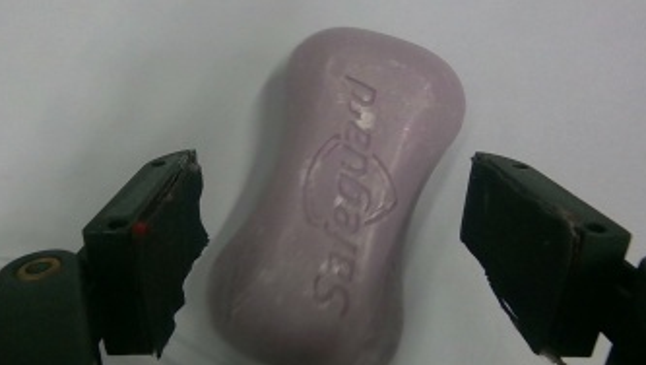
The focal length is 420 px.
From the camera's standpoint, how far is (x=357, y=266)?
0.10 m

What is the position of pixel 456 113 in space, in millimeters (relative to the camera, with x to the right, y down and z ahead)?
(36, -19, 115)

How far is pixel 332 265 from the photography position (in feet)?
0.33

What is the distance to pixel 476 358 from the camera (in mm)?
129

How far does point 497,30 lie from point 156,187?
124 millimetres

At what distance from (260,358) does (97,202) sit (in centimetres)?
7.2

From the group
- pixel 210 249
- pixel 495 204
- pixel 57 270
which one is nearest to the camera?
pixel 57 270

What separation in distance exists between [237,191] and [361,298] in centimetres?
5.4

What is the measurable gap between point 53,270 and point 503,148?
12.7 centimetres

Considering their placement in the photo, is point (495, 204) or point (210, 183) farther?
point (210, 183)

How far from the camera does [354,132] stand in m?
0.10

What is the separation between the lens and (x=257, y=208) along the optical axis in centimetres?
10.8

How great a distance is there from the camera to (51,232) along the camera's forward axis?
5.01 inches

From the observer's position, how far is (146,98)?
0.14m

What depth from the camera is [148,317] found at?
69 mm

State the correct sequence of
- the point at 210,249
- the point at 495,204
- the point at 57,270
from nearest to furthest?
the point at 57,270, the point at 495,204, the point at 210,249

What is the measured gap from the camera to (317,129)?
0.10 meters

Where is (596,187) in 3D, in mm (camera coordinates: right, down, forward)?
(86, 1, 138)

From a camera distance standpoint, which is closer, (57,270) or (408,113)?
(57,270)

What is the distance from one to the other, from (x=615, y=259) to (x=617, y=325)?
0.41 inches

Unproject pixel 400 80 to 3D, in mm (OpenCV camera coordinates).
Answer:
(20, -26, 108)

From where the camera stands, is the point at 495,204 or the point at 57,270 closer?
the point at 57,270

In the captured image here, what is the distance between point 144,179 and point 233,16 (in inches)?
3.21
